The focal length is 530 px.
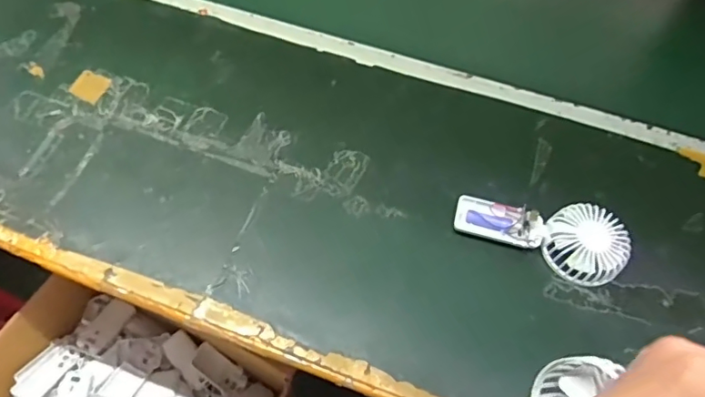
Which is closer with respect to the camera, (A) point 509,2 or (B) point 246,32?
(B) point 246,32

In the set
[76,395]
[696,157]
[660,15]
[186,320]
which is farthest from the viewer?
[660,15]

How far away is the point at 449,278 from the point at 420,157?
0.520 ft

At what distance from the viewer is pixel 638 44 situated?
1.204m

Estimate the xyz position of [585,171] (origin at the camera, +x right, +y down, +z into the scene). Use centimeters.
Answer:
(29.1, -3.3, 66.8)

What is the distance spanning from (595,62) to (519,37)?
0.665 feet

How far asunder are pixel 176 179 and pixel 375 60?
1.030ft

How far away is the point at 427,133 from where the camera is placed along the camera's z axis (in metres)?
0.676

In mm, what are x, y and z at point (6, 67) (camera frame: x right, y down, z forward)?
(-462, -174, 702)

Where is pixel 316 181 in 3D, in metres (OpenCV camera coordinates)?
(-0.043, -0.020, 0.627)

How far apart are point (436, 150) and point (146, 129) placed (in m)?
0.363

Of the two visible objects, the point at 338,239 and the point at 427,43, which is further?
the point at 427,43

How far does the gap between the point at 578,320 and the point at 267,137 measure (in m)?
0.414

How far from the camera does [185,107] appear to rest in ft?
2.229

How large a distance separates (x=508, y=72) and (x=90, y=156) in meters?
1.020

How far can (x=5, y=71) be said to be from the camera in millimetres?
698

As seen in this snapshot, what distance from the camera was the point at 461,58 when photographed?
130.3 centimetres

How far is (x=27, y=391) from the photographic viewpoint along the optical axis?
0.768 meters

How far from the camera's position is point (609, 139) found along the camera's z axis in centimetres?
68.1

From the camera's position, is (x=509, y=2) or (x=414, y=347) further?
(x=509, y=2)

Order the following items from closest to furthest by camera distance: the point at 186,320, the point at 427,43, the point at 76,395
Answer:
the point at 186,320, the point at 76,395, the point at 427,43

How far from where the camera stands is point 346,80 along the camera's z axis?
711mm

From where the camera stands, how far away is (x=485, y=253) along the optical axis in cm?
59.0
